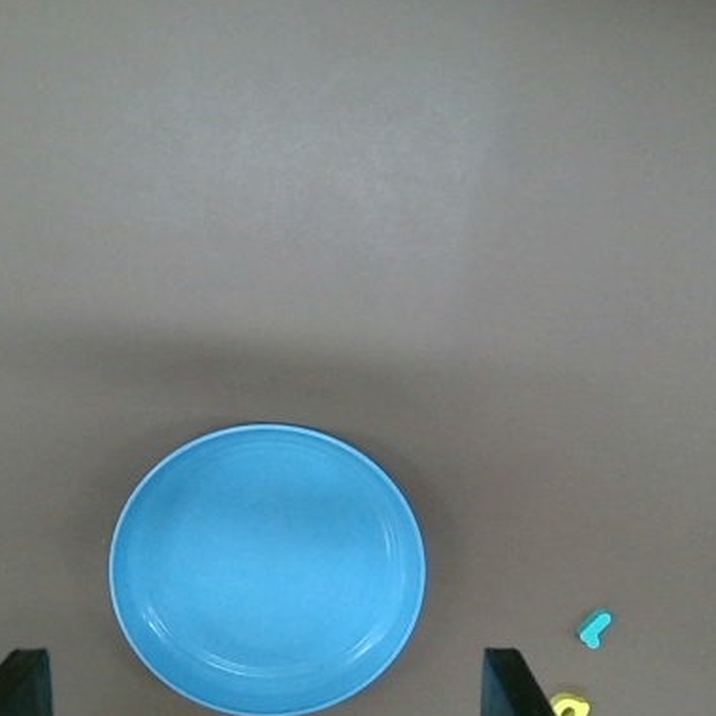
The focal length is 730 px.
1. Do I correct left or right to get aligned with the blue plate at (268, 564)?
Left
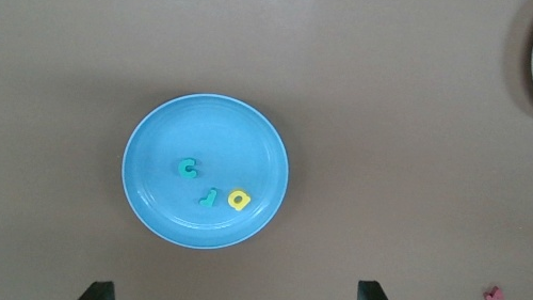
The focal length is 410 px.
2. Do I correct left or right to get aligned with the blue plate at (211, 131)?
Left
